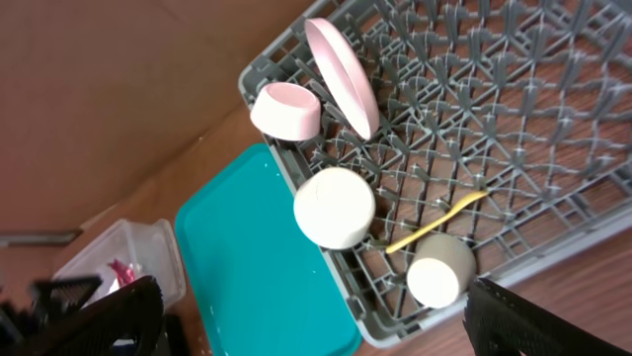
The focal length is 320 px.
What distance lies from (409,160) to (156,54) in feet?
1.442

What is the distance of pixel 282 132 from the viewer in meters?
0.493

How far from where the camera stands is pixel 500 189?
0.417 meters

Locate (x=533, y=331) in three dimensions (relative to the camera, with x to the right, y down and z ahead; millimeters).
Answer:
(46, 33, 67)

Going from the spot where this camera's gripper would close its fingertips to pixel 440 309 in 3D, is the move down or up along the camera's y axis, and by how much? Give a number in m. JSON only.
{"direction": "down", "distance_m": 0.115}

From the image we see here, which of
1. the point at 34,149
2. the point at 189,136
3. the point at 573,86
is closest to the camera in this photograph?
the point at 573,86

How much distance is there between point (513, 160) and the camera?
0.423m

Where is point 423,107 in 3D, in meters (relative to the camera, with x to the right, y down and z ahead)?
(0.170, -0.107, 0.495)

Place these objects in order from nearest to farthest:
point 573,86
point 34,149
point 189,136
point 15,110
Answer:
point 573,86
point 15,110
point 34,149
point 189,136

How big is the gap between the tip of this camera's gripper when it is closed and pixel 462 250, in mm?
363

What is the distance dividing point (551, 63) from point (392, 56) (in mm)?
223

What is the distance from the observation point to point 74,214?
82.1 centimetres

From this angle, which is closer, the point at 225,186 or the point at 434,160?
the point at 434,160

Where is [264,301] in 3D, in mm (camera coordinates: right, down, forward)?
(-89, 227, 585)

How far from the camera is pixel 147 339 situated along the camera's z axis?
8.7cm

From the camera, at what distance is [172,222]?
0.745 metres

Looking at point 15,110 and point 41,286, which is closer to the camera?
point 41,286

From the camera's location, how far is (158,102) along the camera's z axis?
60.4cm

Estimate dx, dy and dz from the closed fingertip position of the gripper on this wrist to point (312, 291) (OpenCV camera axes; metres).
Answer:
(-0.001, 0.159, 0.448)

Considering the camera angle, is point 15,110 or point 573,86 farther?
point 15,110

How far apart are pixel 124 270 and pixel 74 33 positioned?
1.702 feet

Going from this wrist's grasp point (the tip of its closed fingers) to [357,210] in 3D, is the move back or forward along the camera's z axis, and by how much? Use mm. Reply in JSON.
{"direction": "forward", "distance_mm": 343}

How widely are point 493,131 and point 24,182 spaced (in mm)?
870

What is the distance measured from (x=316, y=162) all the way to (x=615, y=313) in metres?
0.435

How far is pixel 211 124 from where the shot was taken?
72.2cm

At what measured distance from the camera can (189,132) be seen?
716 millimetres

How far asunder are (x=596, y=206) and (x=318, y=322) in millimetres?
416
